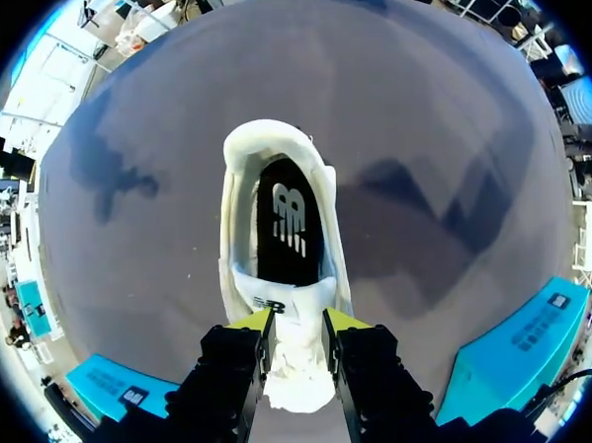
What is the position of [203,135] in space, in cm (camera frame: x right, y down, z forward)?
(-10.9, -10.1, 21.4)

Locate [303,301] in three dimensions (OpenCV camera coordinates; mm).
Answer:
(4, 44, 110)

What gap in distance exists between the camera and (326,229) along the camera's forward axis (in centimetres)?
12.4

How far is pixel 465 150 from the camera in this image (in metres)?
0.191

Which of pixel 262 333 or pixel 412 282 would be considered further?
pixel 412 282

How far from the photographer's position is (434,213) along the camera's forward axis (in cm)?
19.7

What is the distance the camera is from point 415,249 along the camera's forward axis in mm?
200

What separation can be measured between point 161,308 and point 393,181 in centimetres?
33.0

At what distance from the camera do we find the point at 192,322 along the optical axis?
0.222 metres

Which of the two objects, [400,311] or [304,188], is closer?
[304,188]

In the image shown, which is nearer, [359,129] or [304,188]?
[304,188]

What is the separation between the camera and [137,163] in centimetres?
22.2

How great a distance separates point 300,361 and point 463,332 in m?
0.253

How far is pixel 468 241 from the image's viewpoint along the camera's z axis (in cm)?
19.4

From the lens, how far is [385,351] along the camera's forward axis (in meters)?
0.067

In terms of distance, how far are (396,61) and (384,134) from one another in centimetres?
12.6

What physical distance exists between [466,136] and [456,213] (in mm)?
110
